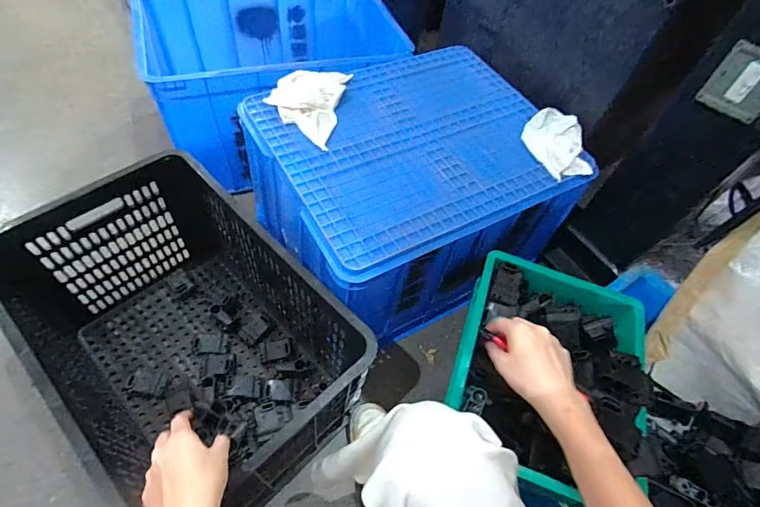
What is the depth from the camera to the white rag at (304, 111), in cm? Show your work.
Opposite edges: (350, 73), (325, 151)
Actual size across the view ≈ 16.2 cm
Size in the image = √((350 - 325)² + (151 - 73)²) = 82 px
Focal length ≈ 410 px
Distance from the camera = focal length · actual size / size in the image = 410 · 16.2 / 82 = 81.0 cm
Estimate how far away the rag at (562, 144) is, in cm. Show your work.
Opposite edges: (541, 109), (562, 180)
Actual size across the view ≈ 14.6 cm
Size in the image = √((562 - 541)² + (180 - 109)²) = 74 px
Distance from the camera = focal length · actual size / size in the image = 410 · 14.6 / 74 = 80.9 cm
